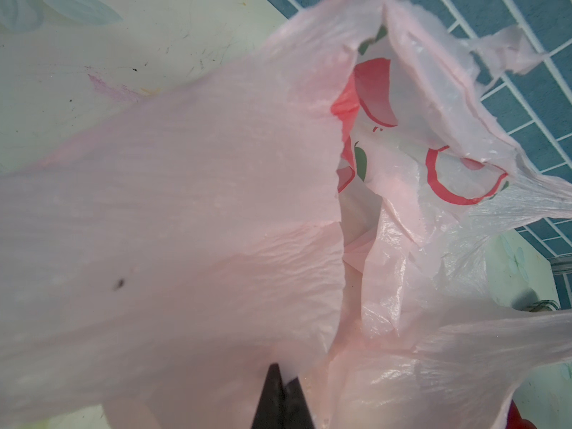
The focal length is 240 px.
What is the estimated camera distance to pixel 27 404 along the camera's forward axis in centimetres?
12.2

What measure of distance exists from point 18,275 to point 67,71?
15.2 centimetres

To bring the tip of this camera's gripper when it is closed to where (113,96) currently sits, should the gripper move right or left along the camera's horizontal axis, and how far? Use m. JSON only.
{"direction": "left", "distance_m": 0.145}

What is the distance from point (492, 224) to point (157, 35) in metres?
0.35

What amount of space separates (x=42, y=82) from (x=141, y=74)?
71 millimetres

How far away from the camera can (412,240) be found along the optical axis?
0.20m

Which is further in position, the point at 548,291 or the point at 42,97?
the point at 548,291

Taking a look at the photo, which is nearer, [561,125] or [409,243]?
[409,243]

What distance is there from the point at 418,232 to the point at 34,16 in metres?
0.35

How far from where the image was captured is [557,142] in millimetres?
438

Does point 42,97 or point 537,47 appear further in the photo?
point 537,47

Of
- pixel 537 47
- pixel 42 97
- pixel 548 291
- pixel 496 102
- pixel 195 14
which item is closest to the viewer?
pixel 42 97

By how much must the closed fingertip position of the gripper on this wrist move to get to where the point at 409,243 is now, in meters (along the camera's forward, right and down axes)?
(0.112, 0.106, -0.033)

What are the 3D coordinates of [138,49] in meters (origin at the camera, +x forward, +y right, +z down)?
(0.234, -0.140, -0.145)

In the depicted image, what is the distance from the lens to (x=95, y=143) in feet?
0.61

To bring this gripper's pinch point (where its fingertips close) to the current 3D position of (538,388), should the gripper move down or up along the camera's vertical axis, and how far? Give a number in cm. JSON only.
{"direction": "down", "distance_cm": 24.8}

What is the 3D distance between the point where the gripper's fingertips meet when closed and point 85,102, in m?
0.24

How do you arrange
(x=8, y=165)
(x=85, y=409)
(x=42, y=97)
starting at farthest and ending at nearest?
(x=42, y=97) > (x=8, y=165) > (x=85, y=409)

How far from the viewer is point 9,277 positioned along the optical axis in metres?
0.14

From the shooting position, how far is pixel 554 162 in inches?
18.58

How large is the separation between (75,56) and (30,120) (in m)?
0.07

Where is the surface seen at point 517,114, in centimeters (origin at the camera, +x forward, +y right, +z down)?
(42.0, 38.6, -15.5)

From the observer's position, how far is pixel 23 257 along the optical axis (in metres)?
0.14

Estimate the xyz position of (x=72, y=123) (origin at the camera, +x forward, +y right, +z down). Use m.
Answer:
(0.186, -0.164, -0.065)

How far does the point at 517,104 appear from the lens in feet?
1.34

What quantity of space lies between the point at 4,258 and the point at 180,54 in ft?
0.73

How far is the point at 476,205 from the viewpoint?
0.17m
